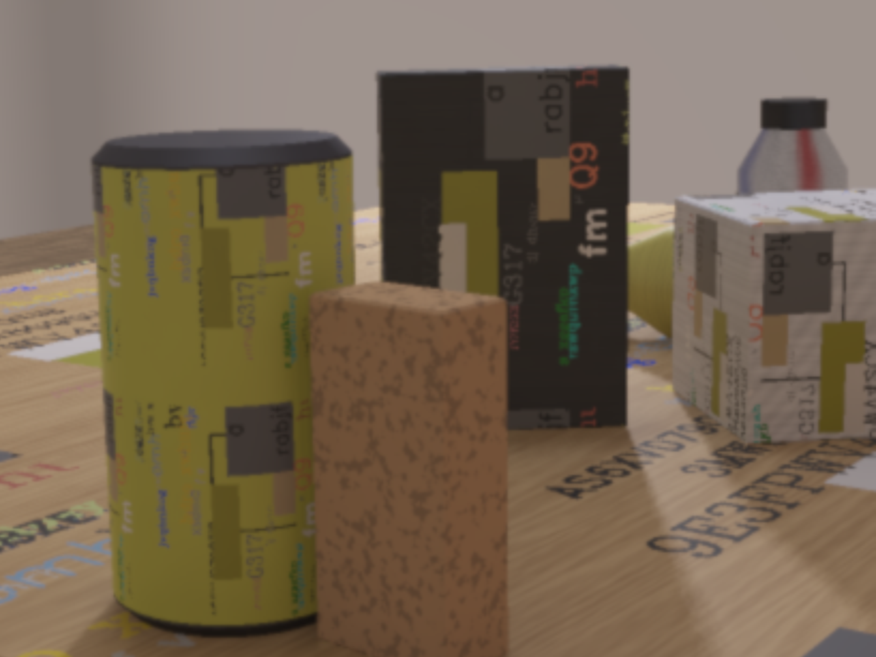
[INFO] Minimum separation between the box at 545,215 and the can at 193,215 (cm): 14 centimetres
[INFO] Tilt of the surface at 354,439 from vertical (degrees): 0°
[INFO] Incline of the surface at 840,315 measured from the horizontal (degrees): 90°
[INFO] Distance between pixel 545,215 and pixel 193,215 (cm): 23 centimetres
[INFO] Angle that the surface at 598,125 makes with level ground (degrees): 90°
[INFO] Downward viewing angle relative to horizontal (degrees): 11°
